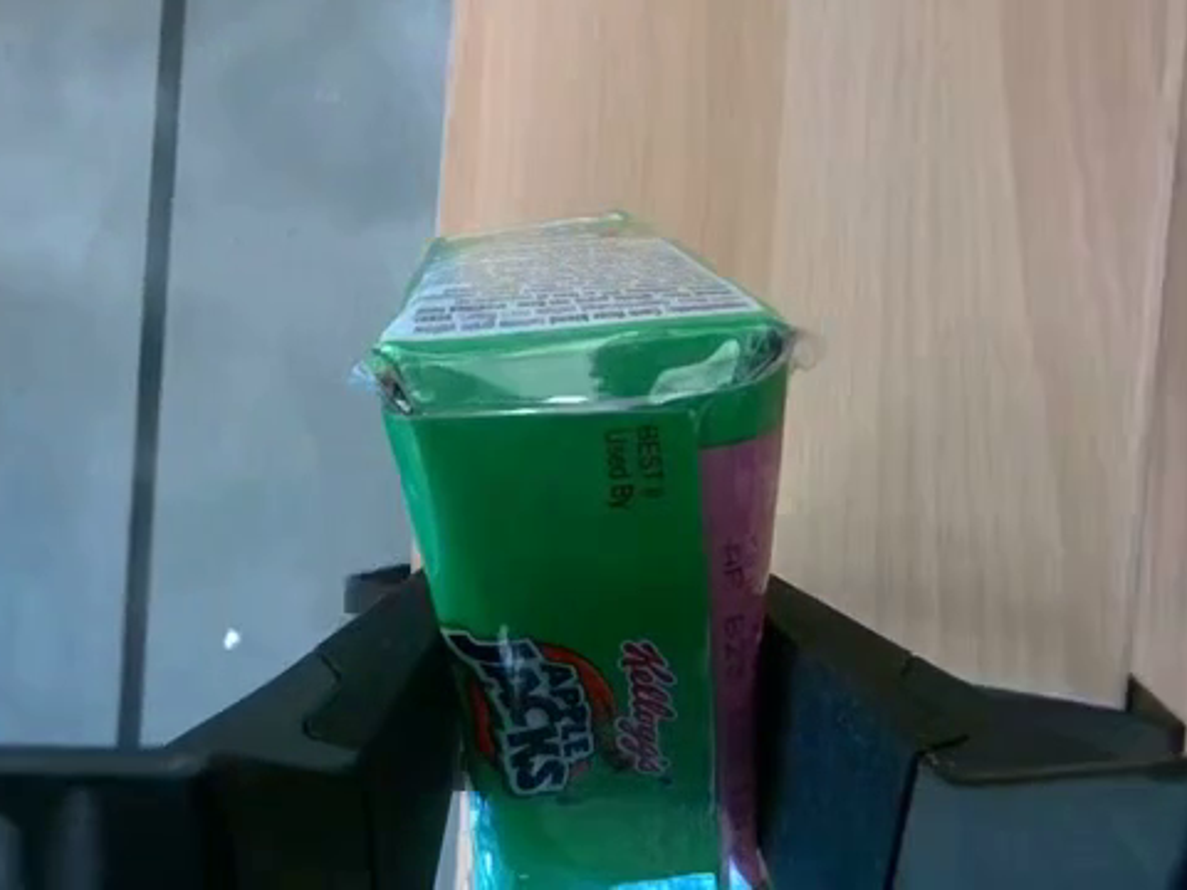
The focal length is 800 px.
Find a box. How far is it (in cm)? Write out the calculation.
Pixel: (582, 557)
Edges: (419, 552), (770, 552)
Apparent span = 770 - 419 = 351 px
True span ~ 3.4 cm
Distance = focal length * true span / apparent span = 800 * 3.4 / 351 = 7.7 cm
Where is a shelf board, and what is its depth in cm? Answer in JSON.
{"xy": [916, 297], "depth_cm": 20.3}
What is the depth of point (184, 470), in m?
1.694
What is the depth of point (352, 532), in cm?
151.0
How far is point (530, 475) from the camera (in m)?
0.071
